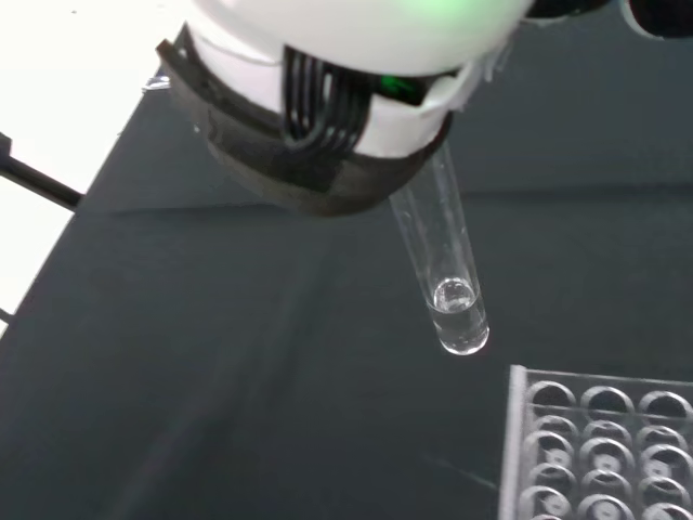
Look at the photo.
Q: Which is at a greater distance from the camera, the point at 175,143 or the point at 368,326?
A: The point at 175,143.
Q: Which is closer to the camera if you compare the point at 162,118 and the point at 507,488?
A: The point at 507,488.
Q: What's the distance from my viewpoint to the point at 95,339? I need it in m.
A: 0.509 metres.
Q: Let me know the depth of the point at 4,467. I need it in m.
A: 0.458 metres.
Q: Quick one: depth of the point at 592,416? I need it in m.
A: 0.349 metres.
